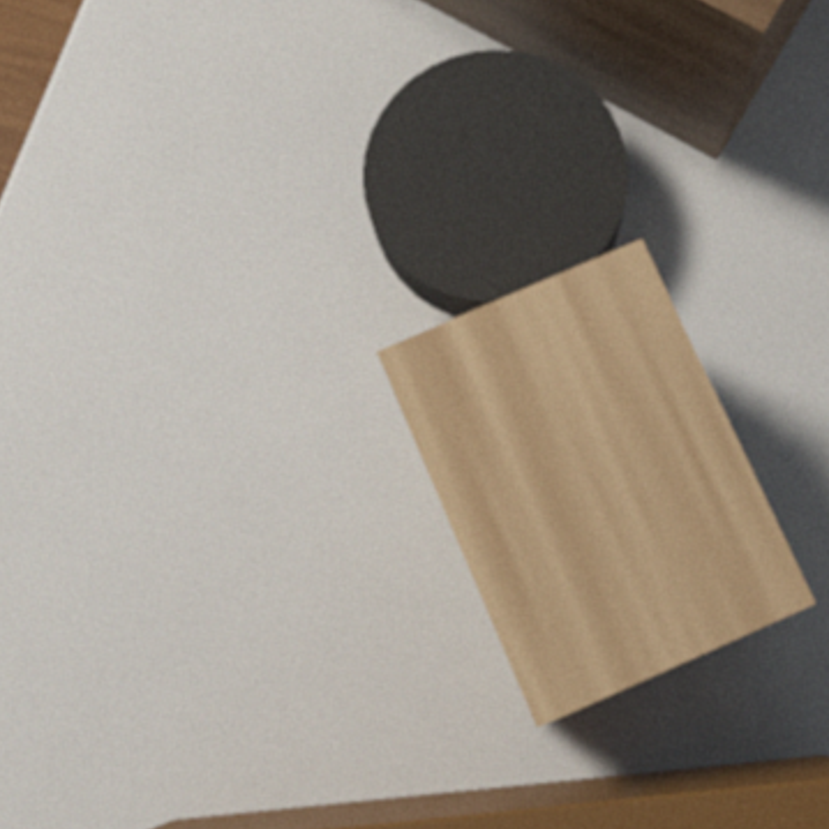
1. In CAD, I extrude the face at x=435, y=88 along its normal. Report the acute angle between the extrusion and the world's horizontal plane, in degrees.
90
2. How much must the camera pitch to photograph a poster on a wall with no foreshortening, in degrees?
78
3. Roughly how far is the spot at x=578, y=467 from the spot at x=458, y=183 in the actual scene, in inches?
3
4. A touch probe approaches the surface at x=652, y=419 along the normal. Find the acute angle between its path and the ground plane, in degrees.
90
